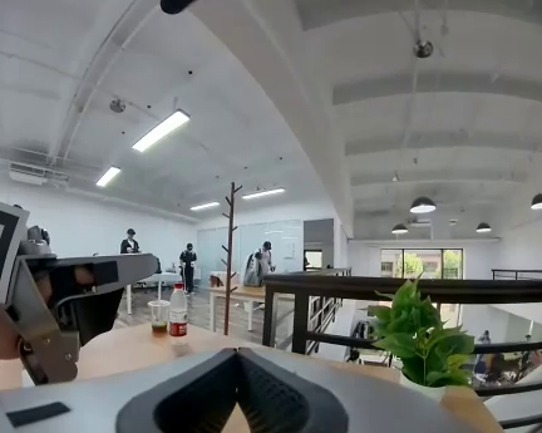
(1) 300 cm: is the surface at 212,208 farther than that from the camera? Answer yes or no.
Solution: yes
